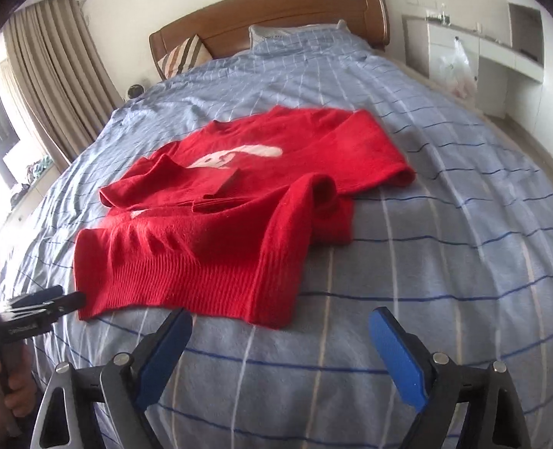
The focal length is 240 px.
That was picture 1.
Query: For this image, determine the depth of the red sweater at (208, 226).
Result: 7.0in
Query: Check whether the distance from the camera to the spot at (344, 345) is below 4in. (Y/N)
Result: N
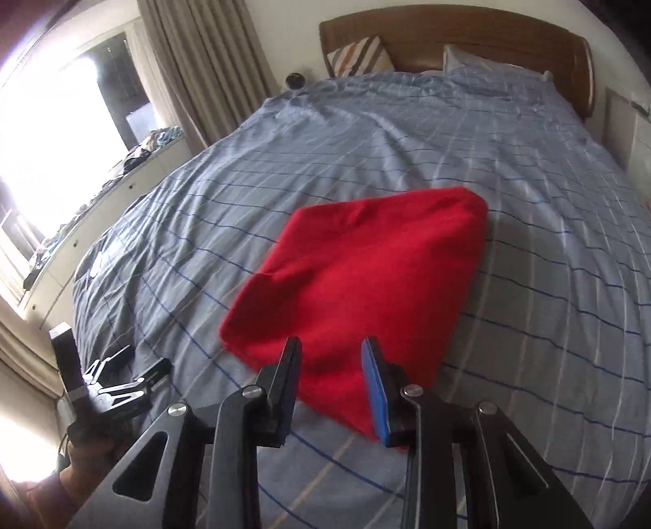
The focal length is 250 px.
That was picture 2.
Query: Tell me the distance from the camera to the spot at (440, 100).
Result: 26.4in
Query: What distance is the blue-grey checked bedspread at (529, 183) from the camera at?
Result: 10.2in
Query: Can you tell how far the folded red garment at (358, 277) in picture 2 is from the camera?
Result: 7.8in
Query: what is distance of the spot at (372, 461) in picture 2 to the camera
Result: 5.0in
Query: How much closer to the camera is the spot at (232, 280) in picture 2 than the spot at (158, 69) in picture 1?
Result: 48.5in
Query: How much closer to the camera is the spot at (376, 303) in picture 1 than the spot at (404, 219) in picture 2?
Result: 3.9in
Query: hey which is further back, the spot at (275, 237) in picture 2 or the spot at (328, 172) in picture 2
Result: The spot at (328, 172) in picture 2
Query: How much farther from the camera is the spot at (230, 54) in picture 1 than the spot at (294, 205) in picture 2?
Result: 41.4in
